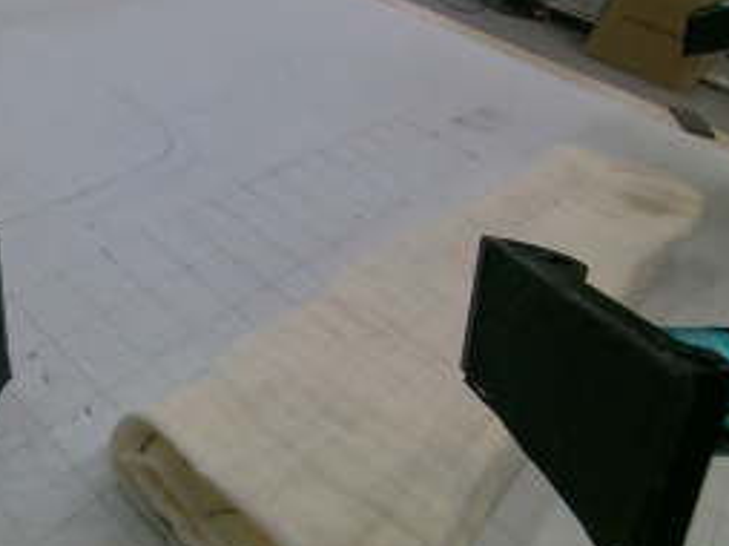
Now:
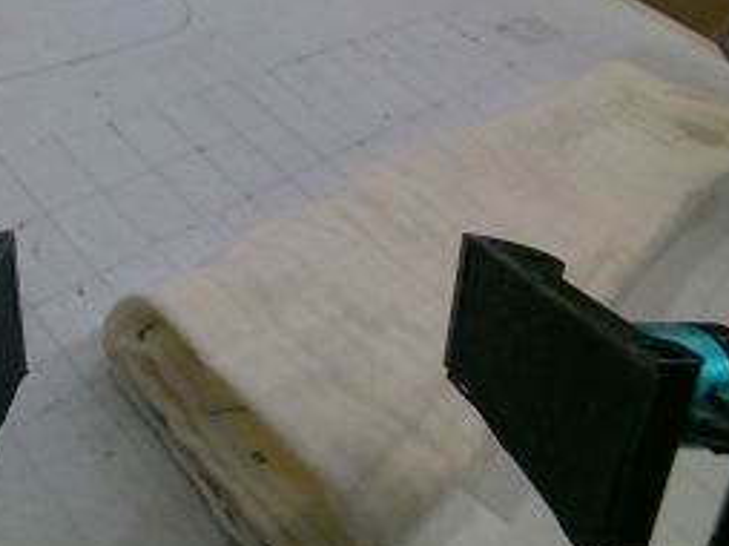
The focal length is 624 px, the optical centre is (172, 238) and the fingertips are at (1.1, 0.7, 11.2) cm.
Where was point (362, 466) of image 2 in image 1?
out of view
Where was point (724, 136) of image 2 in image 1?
[669, 205]
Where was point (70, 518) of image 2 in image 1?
out of view
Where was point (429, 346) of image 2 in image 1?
[401, 433]
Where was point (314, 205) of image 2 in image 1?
[290, 312]
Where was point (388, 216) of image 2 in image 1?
[358, 317]
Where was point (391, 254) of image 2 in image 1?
[362, 352]
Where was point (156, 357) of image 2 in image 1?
[157, 468]
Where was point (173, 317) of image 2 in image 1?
[167, 431]
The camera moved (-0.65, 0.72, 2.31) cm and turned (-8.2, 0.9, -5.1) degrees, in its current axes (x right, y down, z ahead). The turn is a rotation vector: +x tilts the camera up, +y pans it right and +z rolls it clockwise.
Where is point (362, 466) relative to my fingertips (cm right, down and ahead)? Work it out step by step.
Match in image 1: out of view, so can't triangulate
Depth ≈ 11.2 cm
Right of the camera = (x − centre x) × depth ÷ focal length = (362 − 172) × 11.2 ÷ 624 = 3.4 cm
Down from the camera = (y − centre y) × depth ÷ focal length = (466 − 238) × 11.2 ÷ 624 = 4.1 cm
Offset = (right, down, depth) − fingertips = (3.4, 4.1, 11.2) − (1.1, 0.7, 11.2) = (2.3, 3.4, 0.0) cm
Would closing now pinch that exact spot? no
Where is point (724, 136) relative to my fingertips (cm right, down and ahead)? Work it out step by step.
Match in image 1: (669, 205)
Lens distortion: small
With the camera's turn undone = (669, 205) rotated by (8.2, -0.9, 5.1) degrees = (664, 160)
Parallax in x = 664 − 724 = -60 px
Pixels from centre = 664 − 172 = 492 px
Depth = (focal length × move right − pixels from centre × move ahead) ÷ parallax = (624 × (-0.65) − 492 × 2.31) ÷ (-60) = (-405.6 − 1136.52) ÷ (-60) = -1542.12 ÷ (-60) = 25.7 cm
Right of the camera ≈ 23.0 cm
Down from the camera ≈ -4.3 cm
Offset = (right, down, depth) − fingertips = (23.0, -4.3, 25.7) − (1.1, 0.7, 11.2) = (21.9, -5.0, 14.5) cm
Would closing now pinch that exact spot? no
